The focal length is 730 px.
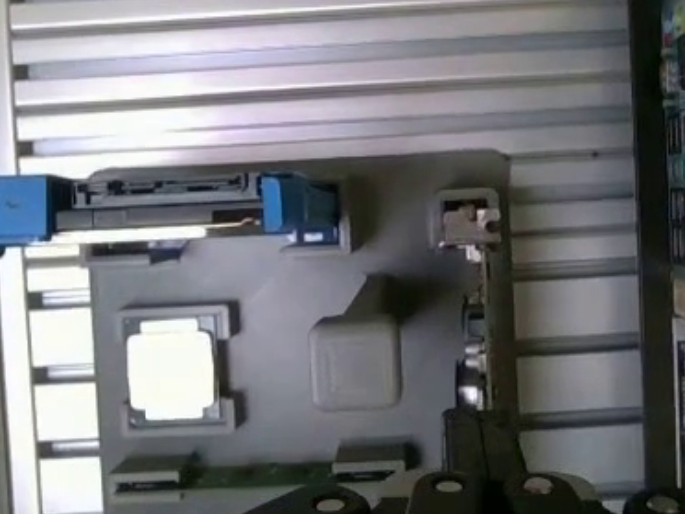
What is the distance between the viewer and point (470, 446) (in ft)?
0.466

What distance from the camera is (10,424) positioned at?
1.339 ft

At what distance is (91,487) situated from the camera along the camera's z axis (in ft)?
1.333

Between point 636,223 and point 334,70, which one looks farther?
point 334,70

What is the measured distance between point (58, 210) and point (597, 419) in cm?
28.0

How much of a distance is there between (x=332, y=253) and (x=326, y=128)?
76mm

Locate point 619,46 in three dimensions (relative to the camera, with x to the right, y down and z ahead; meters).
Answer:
(0.142, -0.108, 0.355)

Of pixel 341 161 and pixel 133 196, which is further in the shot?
pixel 341 161

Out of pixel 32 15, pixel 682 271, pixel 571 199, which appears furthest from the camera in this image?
pixel 32 15

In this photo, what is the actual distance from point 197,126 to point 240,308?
9.7 centimetres

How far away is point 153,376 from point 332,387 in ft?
0.536

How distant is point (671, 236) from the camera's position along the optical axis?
340 mm

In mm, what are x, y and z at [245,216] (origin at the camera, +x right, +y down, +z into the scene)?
(-29, -13, 228)

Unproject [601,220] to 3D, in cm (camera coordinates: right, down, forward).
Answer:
(13.4, -1.9, 36.5)

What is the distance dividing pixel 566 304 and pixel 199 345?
0.612 ft

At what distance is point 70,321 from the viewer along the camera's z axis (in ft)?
1.310

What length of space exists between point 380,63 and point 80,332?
21.0 centimetres

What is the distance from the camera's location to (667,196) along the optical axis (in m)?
0.339

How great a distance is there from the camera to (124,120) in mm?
389

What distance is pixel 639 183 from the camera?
342mm

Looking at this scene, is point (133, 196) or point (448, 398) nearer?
point (133, 196)

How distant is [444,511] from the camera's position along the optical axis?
106 mm

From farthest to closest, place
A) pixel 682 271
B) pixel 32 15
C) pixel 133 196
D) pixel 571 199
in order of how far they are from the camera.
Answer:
pixel 32 15 > pixel 571 199 > pixel 682 271 > pixel 133 196
